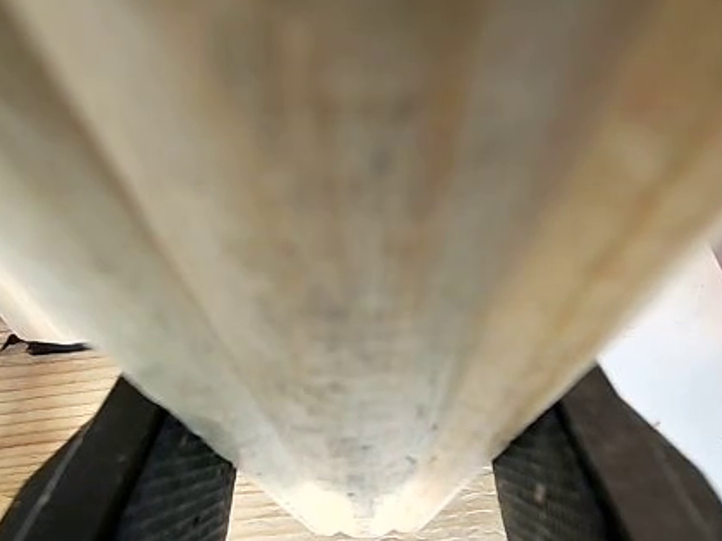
[request] how far away is the spot at (230, 438) from the camera in this shot
[reply] Approx. 6.9 cm
[request] Could you tell me how far apart the spot at (383, 57) and the spot at (266, 83) really are?
[reply] Approx. 0.8 cm
[request] Which one's further back, the spot at (567, 435) or the spot at (383, 57)?
[reply] The spot at (567, 435)
